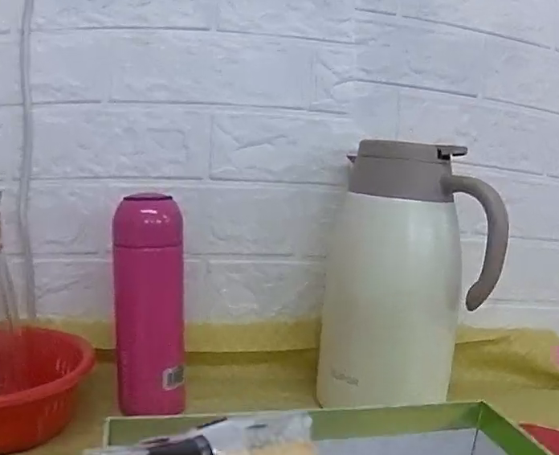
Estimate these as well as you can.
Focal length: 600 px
distance from camera to pixel (191, 394)? Reply in plain English. Answer: About 56.6 cm from the camera.
Please report the distance between the lens and pixel (542, 174). Reply in plain English. Answer: Approximately 66.0 cm.
Which one is farther, camera-wise: pixel (389, 410) or pixel (294, 26)? Reply in plain English. Answer: Pixel (294, 26), by depth.
